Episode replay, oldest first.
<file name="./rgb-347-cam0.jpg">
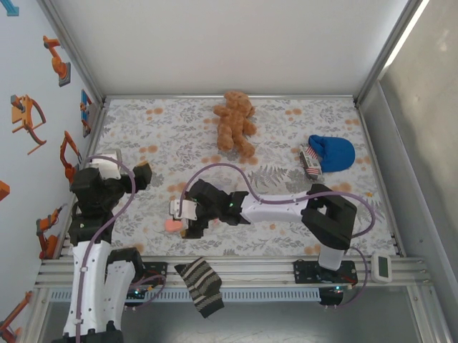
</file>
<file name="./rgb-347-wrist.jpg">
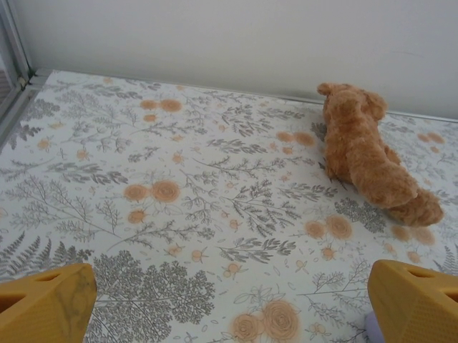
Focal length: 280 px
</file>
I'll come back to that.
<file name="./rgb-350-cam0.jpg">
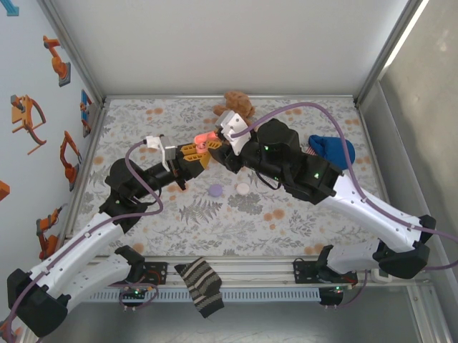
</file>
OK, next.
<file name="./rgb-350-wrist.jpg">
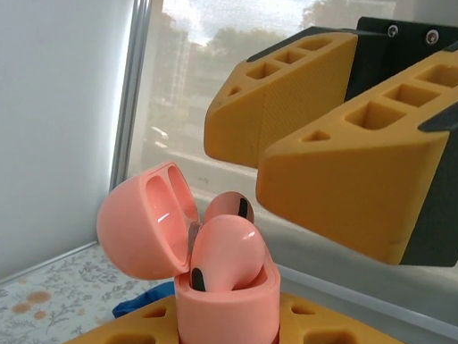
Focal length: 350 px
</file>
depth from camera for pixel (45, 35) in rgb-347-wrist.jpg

21.5 in

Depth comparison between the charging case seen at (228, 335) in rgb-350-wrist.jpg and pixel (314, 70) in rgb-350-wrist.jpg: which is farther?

Pixel (314, 70) in rgb-350-wrist.jpg

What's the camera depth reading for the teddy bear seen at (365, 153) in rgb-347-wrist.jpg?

16.1 in

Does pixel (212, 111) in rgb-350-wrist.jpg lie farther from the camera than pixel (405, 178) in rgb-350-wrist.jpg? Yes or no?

Yes

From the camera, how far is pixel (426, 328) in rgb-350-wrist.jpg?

29.0 in

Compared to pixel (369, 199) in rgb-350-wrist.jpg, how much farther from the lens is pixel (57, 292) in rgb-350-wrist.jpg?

23.4 in

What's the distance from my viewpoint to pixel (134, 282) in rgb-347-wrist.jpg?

12.3 in

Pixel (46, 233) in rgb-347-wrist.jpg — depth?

12.9 in

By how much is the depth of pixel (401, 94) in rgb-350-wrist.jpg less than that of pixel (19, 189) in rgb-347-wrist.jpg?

10.6 in

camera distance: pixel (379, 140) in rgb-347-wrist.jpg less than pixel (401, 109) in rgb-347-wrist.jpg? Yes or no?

Yes

